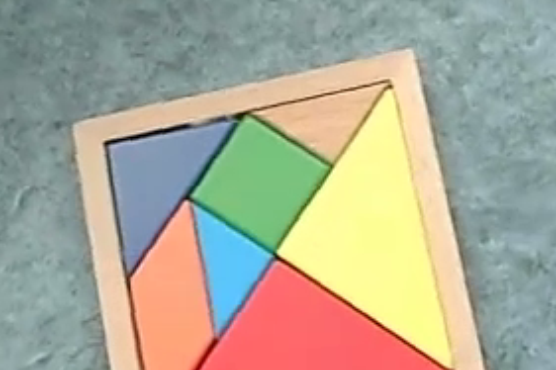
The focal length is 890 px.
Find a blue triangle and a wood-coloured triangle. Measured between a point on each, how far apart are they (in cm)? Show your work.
Blue triangle: pixel (238, 262), depth: about 29.8 cm
Wood-coloured triangle: pixel (321, 123), depth: about 30.1 cm
Difference across the image: about 5.5 cm
Depth difference = 30.1 - 29.8 = 0.3 cm
Total distance = sqrt(difference across the image^2 + depth difference^2) = sqrt(5.5^2 + 0.3^2) = 5.5 cm
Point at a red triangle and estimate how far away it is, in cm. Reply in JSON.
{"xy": [299, 347], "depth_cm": 29.1}
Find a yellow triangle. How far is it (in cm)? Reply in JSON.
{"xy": [357, 238], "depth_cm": 29.4}
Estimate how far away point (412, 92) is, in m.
0.299
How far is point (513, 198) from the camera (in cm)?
29.8
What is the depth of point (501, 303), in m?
0.295
